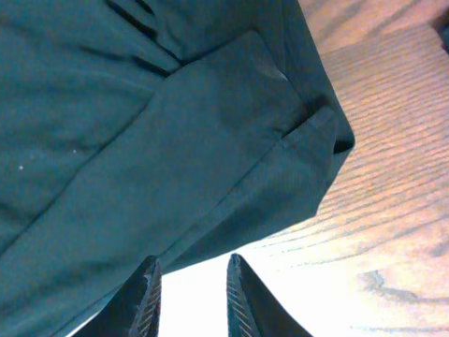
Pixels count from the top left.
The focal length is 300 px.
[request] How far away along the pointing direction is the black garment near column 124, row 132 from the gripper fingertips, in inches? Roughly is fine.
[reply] Looking down the gripper's axis, the fingertips are behind the black garment near column 124, row 132 by 7 inches.
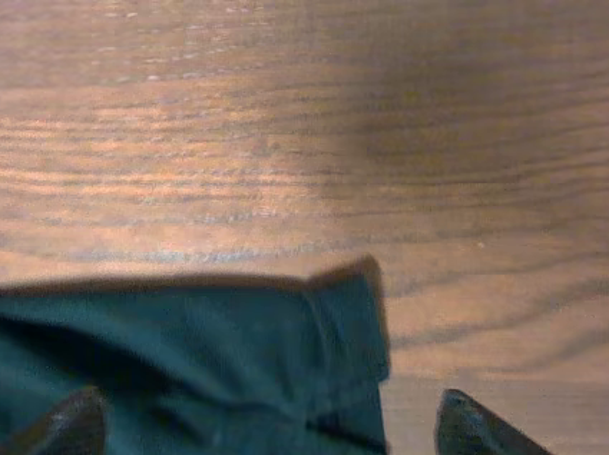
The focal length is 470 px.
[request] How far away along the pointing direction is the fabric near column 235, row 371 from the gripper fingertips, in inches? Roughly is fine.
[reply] Looking down the gripper's axis, the fingertips are behind the fabric near column 235, row 371 by 4 inches.
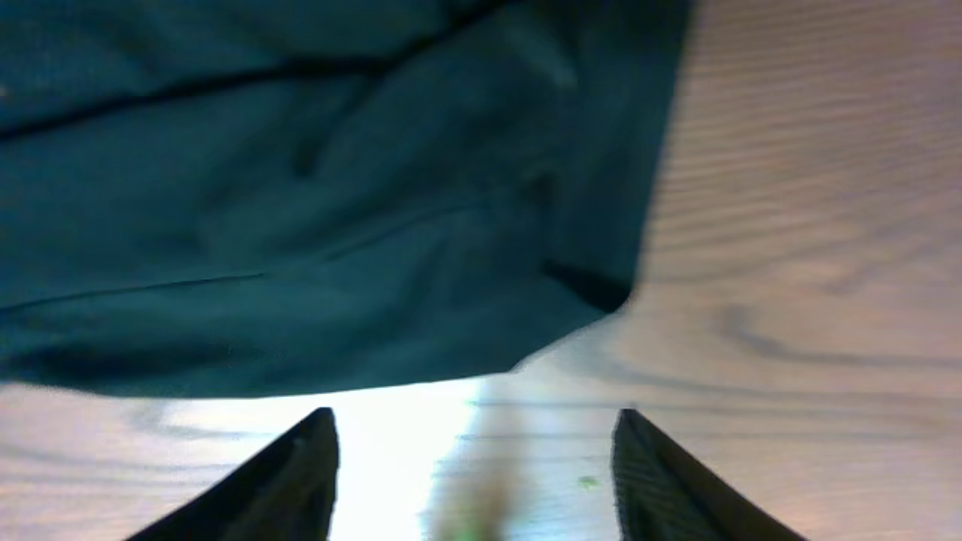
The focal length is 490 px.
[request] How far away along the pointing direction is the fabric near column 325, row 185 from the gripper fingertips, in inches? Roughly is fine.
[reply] Looking down the gripper's axis, the fingertips are behind the fabric near column 325, row 185 by 5 inches.
